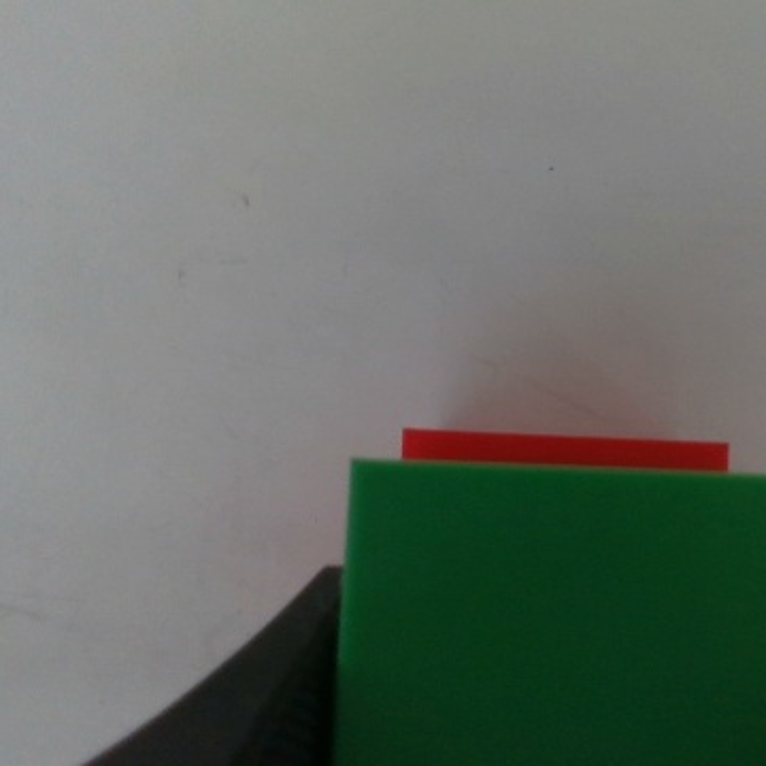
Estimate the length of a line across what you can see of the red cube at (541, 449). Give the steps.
Physical size ≈ 6.6 cm
Edges: (403, 444), (728, 456)
Apparent size = √((728 − 403)² + (456 − 444)²) = 325 px
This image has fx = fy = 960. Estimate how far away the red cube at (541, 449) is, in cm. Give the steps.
Depth = focal length × physical size ÷ apparent size = 960 × 6.6 ÷ 325 = 19.5 cm
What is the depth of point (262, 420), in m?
0.198
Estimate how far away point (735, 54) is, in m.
0.203
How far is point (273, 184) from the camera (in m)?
0.201
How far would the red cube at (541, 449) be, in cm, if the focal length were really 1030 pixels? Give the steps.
Depth = focal length × physical size ÷ apparent size = 1030 × 6.6 ÷ 325 = 20.9 cm
